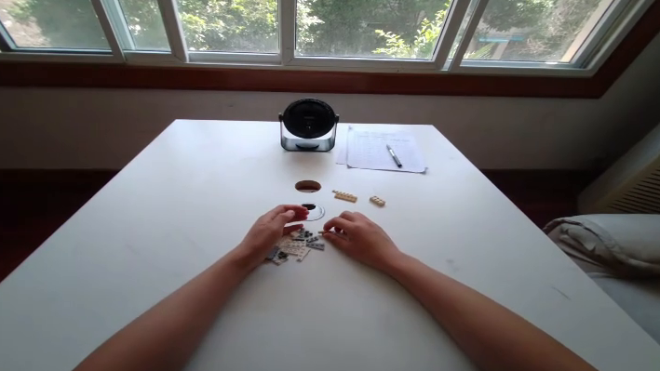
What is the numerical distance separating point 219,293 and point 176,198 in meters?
0.314

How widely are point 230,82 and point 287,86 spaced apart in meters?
0.278

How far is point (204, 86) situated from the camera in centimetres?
139.6

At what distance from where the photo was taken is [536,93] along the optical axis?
1616 millimetres

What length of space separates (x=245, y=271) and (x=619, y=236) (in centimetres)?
122.9

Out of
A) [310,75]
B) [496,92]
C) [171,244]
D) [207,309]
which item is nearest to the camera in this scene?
[207,309]

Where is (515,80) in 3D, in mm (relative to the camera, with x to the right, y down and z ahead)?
(907, -692, 1466)

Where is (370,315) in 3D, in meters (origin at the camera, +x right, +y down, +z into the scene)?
(0.051, 0.230, 0.407)

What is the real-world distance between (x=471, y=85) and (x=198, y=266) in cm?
155.5

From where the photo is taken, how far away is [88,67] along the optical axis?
4.102ft

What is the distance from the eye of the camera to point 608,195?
6.155 ft

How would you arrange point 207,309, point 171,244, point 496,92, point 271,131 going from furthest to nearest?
point 496,92 → point 271,131 → point 171,244 → point 207,309

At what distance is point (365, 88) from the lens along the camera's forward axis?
140.8 centimetres

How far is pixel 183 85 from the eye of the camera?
1.365 m

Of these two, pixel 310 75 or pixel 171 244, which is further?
pixel 310 75

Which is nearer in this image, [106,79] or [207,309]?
[207,309]

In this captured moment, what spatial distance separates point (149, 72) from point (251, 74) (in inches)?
19.16

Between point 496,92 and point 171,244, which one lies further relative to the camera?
point 496,92

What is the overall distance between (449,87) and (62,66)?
1.861 meters

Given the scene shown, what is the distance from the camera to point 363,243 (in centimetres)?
47.5

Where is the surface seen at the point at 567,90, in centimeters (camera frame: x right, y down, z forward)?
(127.7, -68.6, 163.9)

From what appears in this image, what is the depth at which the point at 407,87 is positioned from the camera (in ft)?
4.566

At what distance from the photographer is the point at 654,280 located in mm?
990
